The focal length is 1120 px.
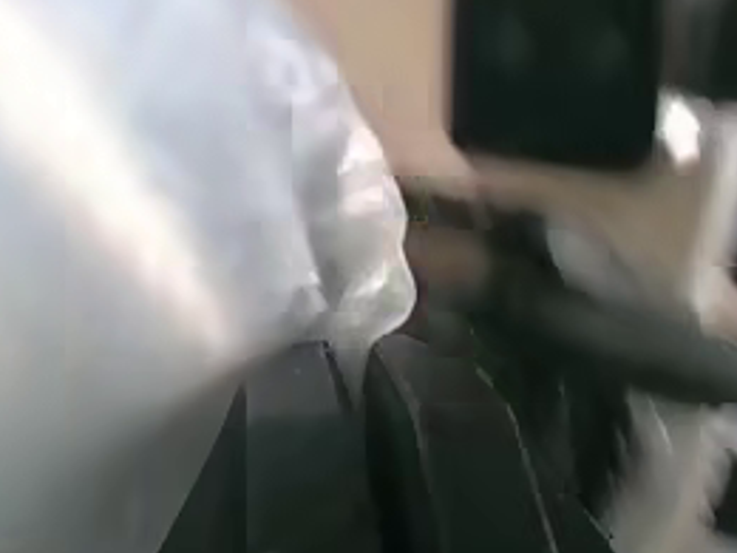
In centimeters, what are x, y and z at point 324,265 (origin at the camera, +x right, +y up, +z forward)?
(-0.4, 0.1, 10.4)

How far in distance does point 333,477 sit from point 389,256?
0.04 m

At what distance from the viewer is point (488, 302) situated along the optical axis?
0.18 meters

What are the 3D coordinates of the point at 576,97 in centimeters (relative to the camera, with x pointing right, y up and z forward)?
(3.1, 2.7, 17.4)

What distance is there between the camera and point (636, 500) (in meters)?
0.19

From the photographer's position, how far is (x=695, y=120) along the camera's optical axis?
174 millimetres

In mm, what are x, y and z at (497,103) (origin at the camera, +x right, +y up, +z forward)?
(20, 27, 180)

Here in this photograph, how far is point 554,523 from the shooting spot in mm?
71

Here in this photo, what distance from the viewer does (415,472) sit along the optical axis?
73 millimetres

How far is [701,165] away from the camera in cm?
17.7

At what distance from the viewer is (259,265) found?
98mm

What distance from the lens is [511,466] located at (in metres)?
0.07

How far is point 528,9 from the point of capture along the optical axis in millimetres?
175
